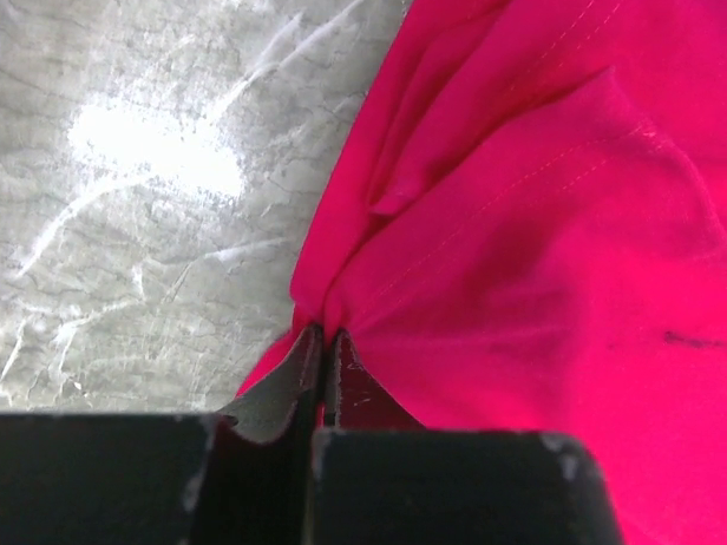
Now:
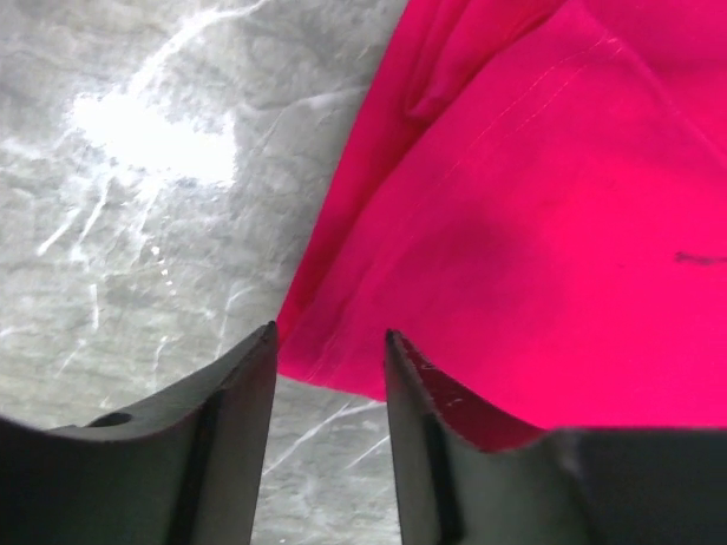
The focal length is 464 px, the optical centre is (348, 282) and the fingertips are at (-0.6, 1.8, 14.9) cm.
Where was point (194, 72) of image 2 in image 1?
[95, 233]
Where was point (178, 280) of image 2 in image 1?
[104, 410]
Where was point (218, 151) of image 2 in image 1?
[130, 301]
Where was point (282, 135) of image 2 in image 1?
[192, 284]
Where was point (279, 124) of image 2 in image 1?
[187, 275]
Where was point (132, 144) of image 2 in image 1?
[42, 296]
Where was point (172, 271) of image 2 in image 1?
[98, 403]
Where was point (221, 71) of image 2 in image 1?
[122, 231]
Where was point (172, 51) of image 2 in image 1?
[71, 215]
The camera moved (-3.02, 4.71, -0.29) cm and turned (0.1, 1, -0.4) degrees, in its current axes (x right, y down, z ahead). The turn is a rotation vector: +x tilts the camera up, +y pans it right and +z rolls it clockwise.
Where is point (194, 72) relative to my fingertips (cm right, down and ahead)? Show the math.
Same point in image 1: (95, 233)
Lens distortion: small
With the camera's turn undone = (95, 233) rotated by (-0.1, -1, 0.4) degrees = (85, 232)
Parallax in y = 232 - 72 = 160 px
Pixels from centre = 232 - 282 = -50 px
Depth = (focal length × move down - pixels from centre × move ahead) / parallax = (464 × 4.71 - (-50) × (-0.29)) / 160 = (2185.44 - 14.5) / 160 = 2170.94 / 160 = 13.6 cm
Right of the camera = (x - centre x) × depth / focal length = (194 - 348) × 13.6 / 464 = -4.5 cm
Down from the camera = (y - centre y) × depth / focal length = (72 - 282) × 13.6 / 464 = -6.2 cm
From the fingertips = (right, down, depth) - fingertips = (-4.5, -6.2, 13.6) - (-0.6, 1.8, 14.9) = (-3.9, -8.0, -1.3) cm
Would closing now pinch that exact spot? no
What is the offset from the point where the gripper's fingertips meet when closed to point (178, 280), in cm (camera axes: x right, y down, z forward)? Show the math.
Same point in image 1: (104, 410)
Lens distortion: small
With the camera's turn undone = (104, 410) rotated by (-0.1, -1, 0.4) degrees = (93, 410)
Parallax in y = 410 - 280 = 130 px
Pixels from centre = 410 - 282 = 128 px
Depth = (focal length × move down - pixels from centre × move ahead) / parallax = (464 × 4.71 - 128 × (-0.29)) / 130 = (2185.44 - (-37.12)) / 130 = 2222.56 / 130 = 17.1 cm
Right of the camera = (x - centre x) × depth / focal length = (178 - 348) × 17.1 / 464 = -6.3 cm
Down from the camera = (y - centre y) × depth / focal length = (280 - 282) × 17.1 / 464 = -0.1 cm
From the fingertips = (right, down, depth) - fingertips = (-6.3, -0.1, 17.1) - (-0.6, 1.8, 14.9) = (-5.7, -1.9, 2.2) cm
Would closing now pinch that exact spot? no
